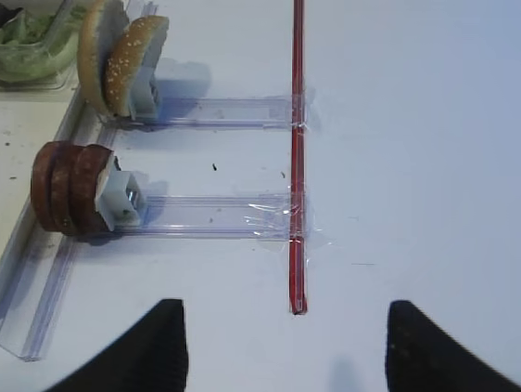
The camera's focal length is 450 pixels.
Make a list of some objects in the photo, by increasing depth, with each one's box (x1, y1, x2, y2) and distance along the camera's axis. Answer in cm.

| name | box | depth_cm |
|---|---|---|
| brown burger patty | [30, 141, 68, 231] | 29.1 |
| brown burger patty | [51, 145, 83, 236] | 29.8 |
| brown burger patty | [70, 145, 112, 234] | 30.5 |
| red strip | [289, 0, 308, 315] | 30.7 |
| sesame burger bun | [105, 16, 169, 117] | 33.8 |
| sesame burger bun | [77, 0, 129, 115] | 34.7 |
| clear plastic rail | [101, 96, 303, 130] | 41.4 |

